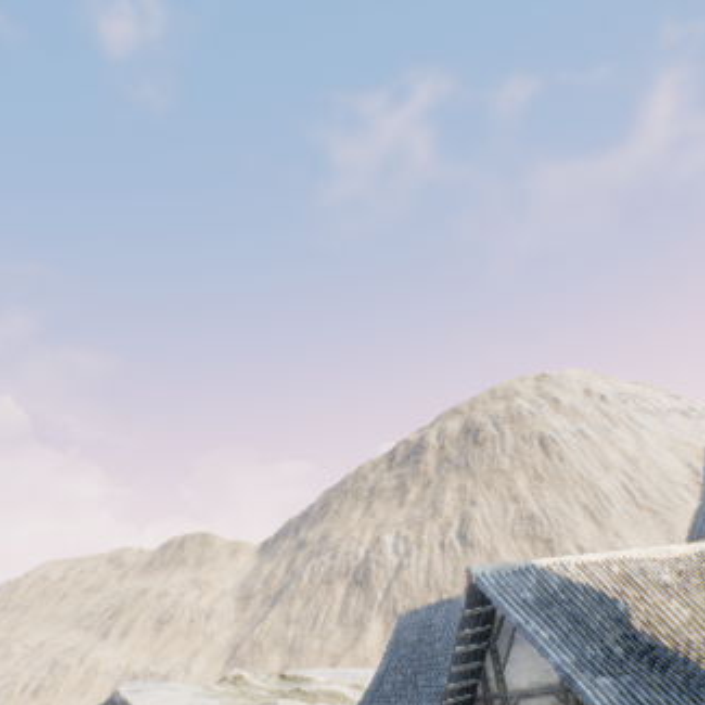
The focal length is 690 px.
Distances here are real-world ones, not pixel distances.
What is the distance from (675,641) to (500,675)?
11.0 feet

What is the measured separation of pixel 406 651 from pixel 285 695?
1789cm

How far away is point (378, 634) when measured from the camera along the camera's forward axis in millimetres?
71234

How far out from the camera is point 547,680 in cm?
1168

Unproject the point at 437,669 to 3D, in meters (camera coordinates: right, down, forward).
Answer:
(2.11, 7.90, 16.09)

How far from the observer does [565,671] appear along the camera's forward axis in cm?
1042

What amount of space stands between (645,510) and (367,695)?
67797mm

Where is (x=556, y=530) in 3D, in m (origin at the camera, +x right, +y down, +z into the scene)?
(23.40, 20.78, 76.19)

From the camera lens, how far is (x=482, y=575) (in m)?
12.5

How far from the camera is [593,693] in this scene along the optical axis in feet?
33.0

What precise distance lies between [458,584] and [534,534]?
1090cm

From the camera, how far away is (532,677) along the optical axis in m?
12.0

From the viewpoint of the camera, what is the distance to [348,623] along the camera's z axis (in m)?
75.8

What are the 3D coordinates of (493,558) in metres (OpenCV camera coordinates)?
(16.03, 23.70, 75.07)

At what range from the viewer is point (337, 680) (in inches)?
1318

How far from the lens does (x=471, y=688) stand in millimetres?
13271
